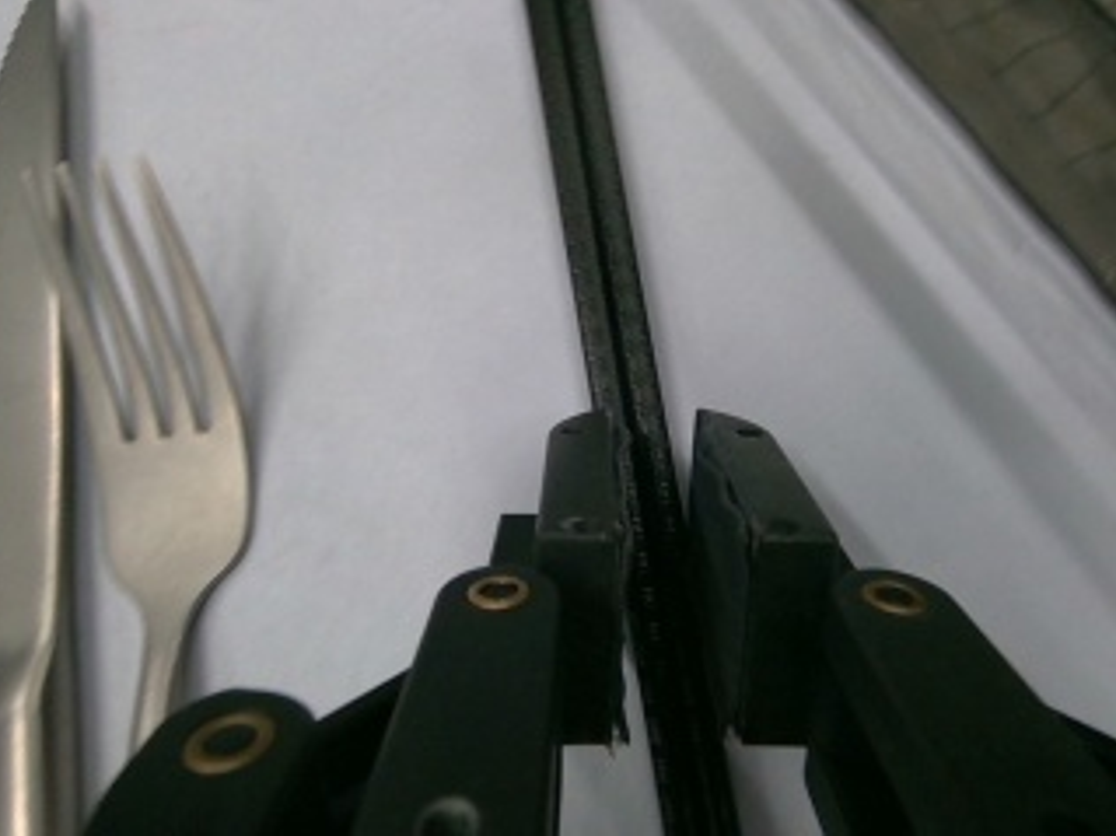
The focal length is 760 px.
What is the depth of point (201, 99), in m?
0.14
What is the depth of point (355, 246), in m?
0.13
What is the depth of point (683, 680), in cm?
8.3
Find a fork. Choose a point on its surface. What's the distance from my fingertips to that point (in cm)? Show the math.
Where the fingertips would meet: at (637, 461), depth ~ 11.2 cm
Fork: at (162, 414), depth ~ 11.9 cm
Ahead = object depth - fingertip depth = 11.9 - 11.2 = 0.7 cm
Right of the fingertips ~ -7.4 cm
Down from the fingertips ~ -0.7 cm
Total distance = sqrt(ahead**2 + right**2 + down**2) = sqrt(0.7**2 + (-7.4)**2 + (-0.7)**2) = 7.5 cm
